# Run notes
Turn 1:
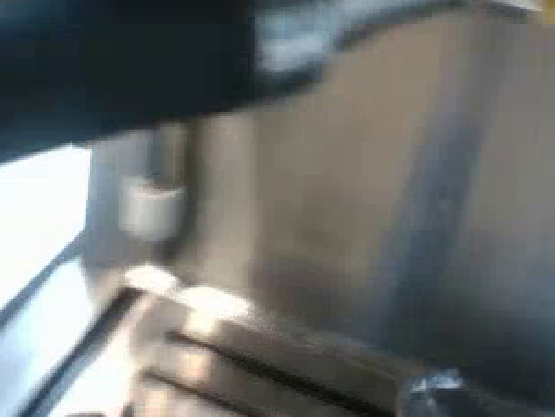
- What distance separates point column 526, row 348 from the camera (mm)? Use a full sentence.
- Point column 526, row 348 has a depth from the camera of 258 mm.
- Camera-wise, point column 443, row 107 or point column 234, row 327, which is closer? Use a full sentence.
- In the depth comparison of point column 443, row 107 and point column 234, row 327, the closer one is point column 443, row 107.
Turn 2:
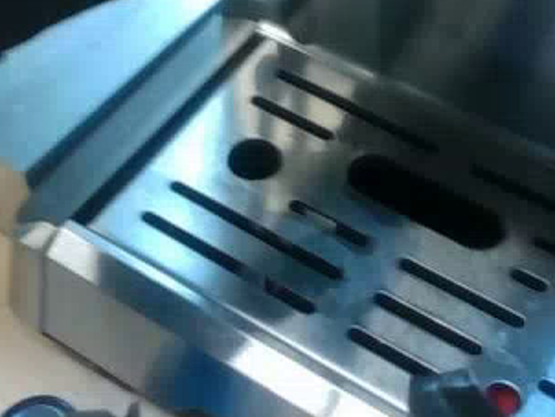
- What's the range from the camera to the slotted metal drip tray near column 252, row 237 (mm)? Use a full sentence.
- The scene depth at the slotted metal drip tray near column 252, row 237 is 361 mm.
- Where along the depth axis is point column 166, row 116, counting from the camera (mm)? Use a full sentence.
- From the viewpoint of this photo, point column 166, row 116 is 397 mm away.
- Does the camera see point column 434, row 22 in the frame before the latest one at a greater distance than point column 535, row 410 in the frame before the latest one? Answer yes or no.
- No
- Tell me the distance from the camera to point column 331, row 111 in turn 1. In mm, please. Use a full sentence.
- Point column 331, row 111 in turn 1 has a depth from the camera of 244 mm.
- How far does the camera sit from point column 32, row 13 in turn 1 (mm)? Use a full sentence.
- The distance from the camera to point column 32, row 13 in turn 1 comes out to 170 mm.
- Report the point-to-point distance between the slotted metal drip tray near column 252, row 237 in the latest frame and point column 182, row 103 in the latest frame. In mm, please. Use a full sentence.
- The vector from the slotted metal drip tray near column 252, row 237 in the latest frame to point column 182, row 103 in the latest frame has a length of 68 mm.
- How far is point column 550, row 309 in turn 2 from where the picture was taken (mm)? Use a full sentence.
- From where the picture was taken, point column 550, row 309 in turn 2 is about 344 mm away.
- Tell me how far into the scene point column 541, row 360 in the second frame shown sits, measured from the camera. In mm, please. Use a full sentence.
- The scene depth at point column 541, row 360 in the second frame shown is 332 mm.
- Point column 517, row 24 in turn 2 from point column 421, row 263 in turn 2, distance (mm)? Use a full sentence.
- The direct distance between point column 517, row 24 in turn 2 and point column 421, row 263 in turn 2 works out to 81 mm.
